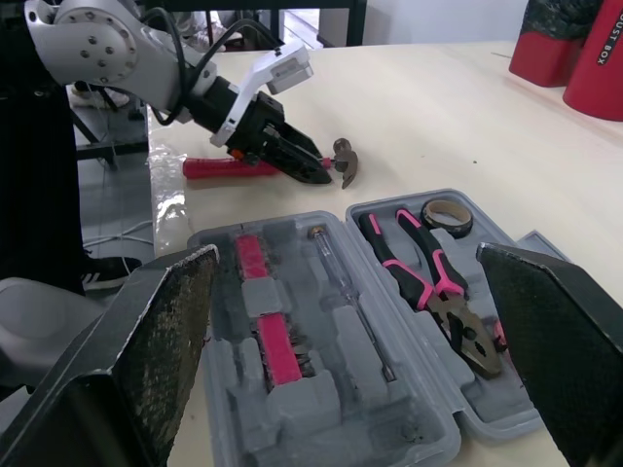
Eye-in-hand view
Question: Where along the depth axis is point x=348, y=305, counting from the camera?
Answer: 25.4 centimetres

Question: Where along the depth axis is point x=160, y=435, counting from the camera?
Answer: 6.4 centimetres

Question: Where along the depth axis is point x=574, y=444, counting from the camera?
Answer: 6.5 centimetres

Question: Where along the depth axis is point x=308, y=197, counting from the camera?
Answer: 37.3 centimetres

